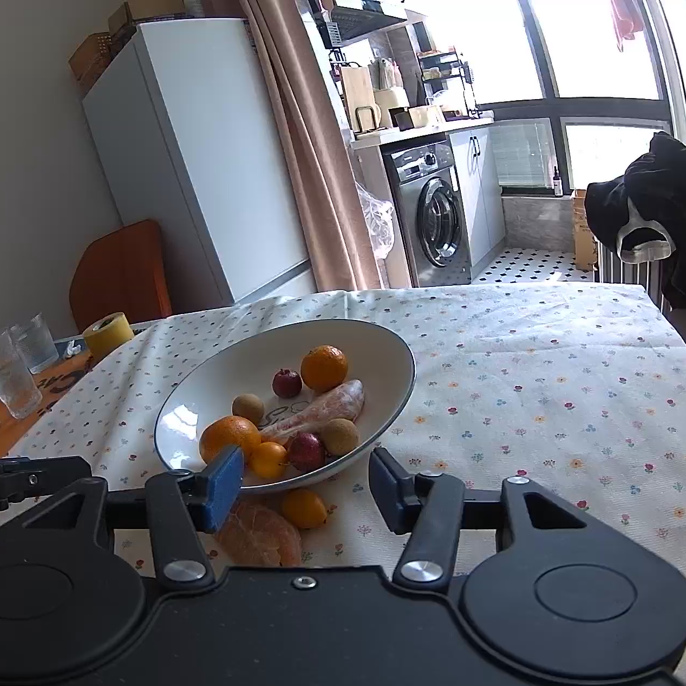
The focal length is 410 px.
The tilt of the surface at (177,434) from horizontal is 43 deg.
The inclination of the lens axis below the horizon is 28 deg.
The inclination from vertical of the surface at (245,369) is 51 deg.
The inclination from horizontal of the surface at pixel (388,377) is 36 deg.
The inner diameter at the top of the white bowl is 19 cm.
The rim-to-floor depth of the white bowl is 3 cm.
